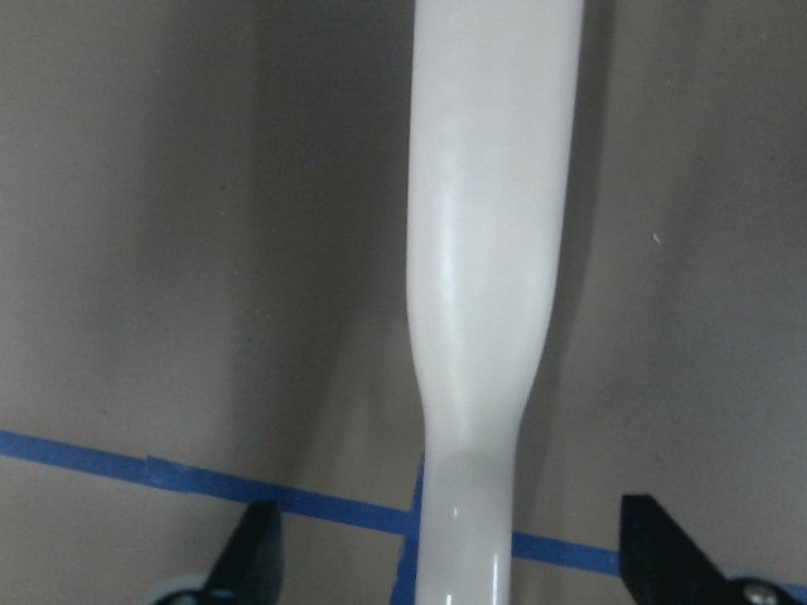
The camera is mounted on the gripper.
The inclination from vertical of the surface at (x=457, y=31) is 87 degrees.
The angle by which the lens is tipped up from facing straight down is 10 degrees.
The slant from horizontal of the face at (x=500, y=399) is 23 degrees.
